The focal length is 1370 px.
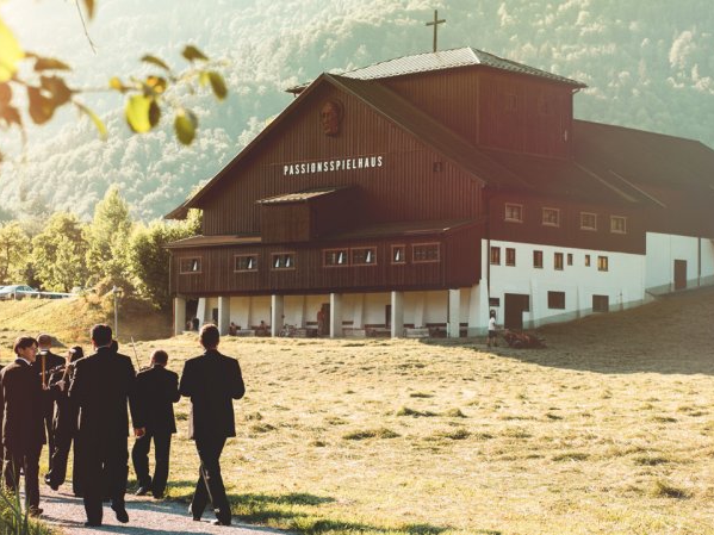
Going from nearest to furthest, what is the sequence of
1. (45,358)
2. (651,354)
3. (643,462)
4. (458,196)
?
(45,358) < (643,462) < (651,354) < (458,196)

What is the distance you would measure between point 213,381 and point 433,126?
179 feet

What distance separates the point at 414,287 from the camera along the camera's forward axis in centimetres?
6256

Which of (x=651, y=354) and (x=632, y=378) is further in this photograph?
(x=651, y=354)

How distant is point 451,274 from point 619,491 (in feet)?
131

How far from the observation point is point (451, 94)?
7125cm

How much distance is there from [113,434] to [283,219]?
51874 mm

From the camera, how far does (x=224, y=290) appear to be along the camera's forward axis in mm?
71432

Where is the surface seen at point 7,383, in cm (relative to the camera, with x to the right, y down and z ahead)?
(-432, 143, 1695)

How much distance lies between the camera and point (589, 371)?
47663 millimetres

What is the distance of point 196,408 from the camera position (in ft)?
52.2

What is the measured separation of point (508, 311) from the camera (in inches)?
2569

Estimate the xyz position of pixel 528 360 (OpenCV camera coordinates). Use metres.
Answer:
(6.34, 3.43, 50.63)

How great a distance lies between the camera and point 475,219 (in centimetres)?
6354

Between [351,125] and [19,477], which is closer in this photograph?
[19,477]

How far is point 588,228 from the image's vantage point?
71.6 metres

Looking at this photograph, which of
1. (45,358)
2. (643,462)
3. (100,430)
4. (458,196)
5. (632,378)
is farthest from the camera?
(458,196)

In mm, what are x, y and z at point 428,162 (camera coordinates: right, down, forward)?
(3430, -5031, 65753)

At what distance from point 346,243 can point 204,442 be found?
49.7 m

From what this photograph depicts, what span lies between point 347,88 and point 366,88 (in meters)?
2.82

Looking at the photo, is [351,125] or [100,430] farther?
[351,125]

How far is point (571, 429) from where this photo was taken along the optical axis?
97.7 ft

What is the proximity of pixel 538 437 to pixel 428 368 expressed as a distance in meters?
19.7
